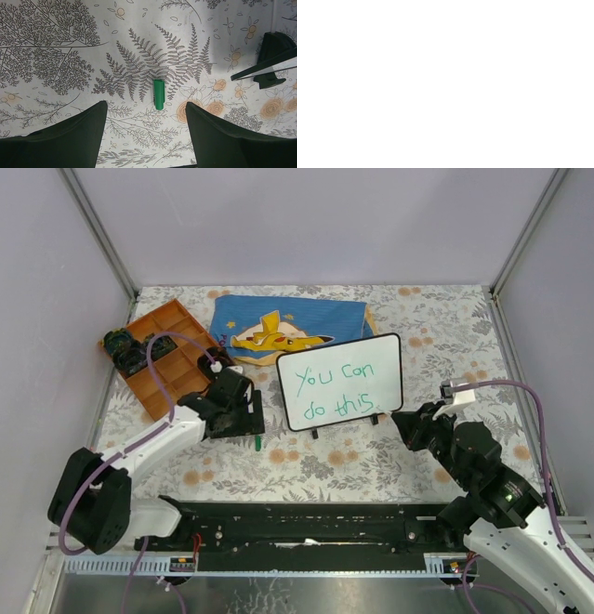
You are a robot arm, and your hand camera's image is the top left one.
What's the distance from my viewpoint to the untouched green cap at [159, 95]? It's 19.1 cm away.
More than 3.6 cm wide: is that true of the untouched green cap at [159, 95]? nope
